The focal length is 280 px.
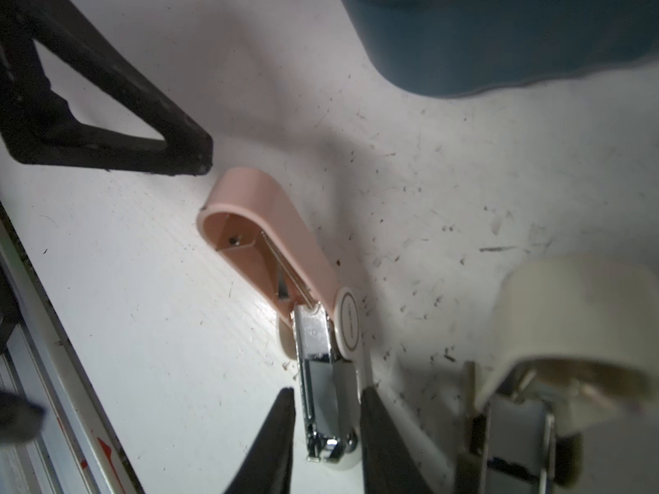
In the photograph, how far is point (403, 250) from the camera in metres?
0.117

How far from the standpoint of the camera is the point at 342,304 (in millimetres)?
102

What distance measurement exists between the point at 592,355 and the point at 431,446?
0.295 ft

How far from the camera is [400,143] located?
4.78 inches

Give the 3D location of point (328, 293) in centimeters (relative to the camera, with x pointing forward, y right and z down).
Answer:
(9.8, 0.0, 1.5)

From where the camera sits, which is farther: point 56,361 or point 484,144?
point 56,361

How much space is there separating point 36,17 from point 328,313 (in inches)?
4.45

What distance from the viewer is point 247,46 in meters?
0.166

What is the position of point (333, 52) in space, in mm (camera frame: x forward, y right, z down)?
(141, 2, -94)

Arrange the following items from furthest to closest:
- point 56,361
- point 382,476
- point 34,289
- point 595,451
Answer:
point 34,289, point 56,361, point 595,451, point 382,476

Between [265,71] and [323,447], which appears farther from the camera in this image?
[265,71]

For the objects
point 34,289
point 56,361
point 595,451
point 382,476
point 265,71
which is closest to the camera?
point 382,476

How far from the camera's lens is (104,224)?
0.202 metres

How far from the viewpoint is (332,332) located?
103mm

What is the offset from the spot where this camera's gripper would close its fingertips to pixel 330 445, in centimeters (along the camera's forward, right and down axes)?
(0.6, 0.2, 1.8)

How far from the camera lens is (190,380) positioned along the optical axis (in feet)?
0.504

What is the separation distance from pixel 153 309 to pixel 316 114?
0.146 m

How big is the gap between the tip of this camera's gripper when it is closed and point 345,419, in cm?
1.4

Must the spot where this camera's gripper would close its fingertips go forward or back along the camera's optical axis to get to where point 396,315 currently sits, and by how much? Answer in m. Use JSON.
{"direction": "forward", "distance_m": 0.021}

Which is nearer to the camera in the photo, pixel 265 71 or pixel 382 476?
pixel 382 476

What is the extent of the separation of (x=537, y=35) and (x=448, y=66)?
24 mm

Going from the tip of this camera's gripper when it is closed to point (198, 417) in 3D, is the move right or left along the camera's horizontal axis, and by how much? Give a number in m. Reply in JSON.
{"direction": "left", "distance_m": 0.069}

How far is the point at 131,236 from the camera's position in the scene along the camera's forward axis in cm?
18.9

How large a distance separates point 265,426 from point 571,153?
0.130 m

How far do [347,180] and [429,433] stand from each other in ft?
0.337

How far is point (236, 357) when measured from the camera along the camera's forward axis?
144 mm

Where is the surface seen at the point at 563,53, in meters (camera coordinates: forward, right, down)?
(0.086, 0.072, -0.056)
